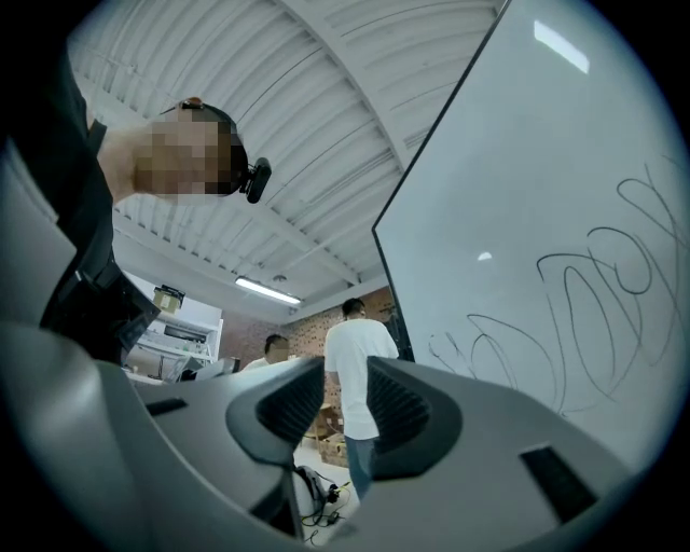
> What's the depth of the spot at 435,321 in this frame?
321 millimetres
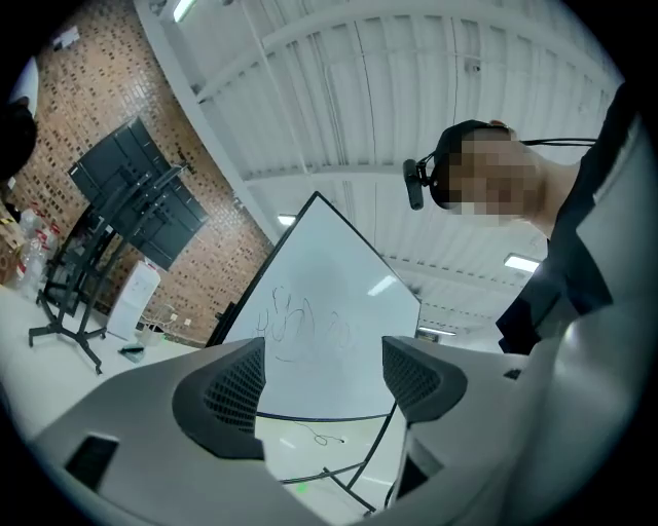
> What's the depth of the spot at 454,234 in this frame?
1797 millimetres
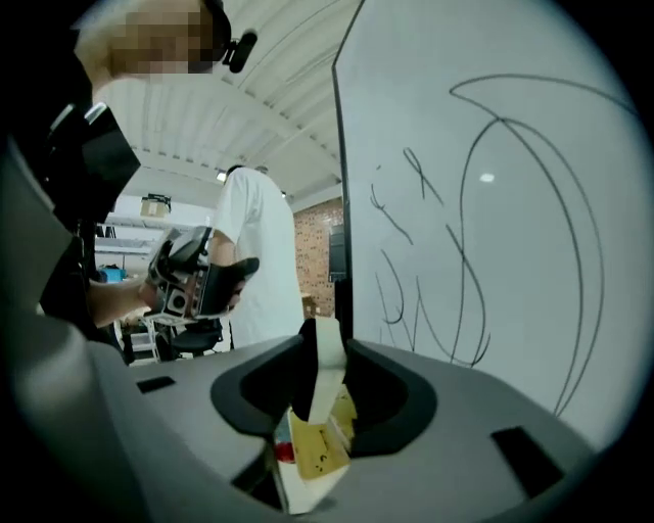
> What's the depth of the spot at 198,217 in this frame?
4091 millimetres
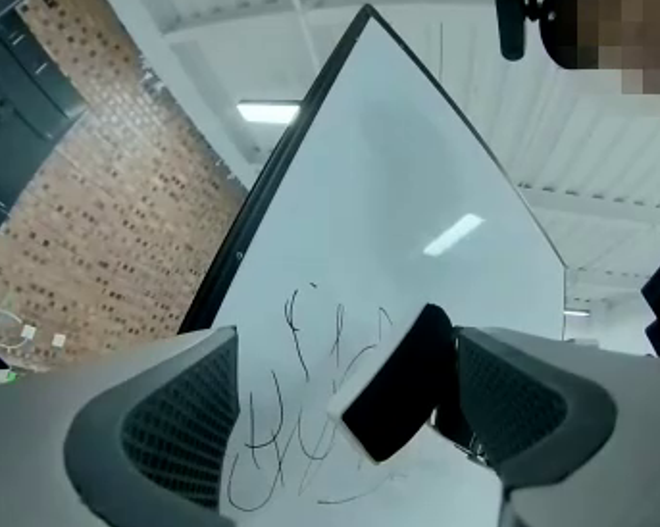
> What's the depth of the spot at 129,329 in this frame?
2350 millimetres
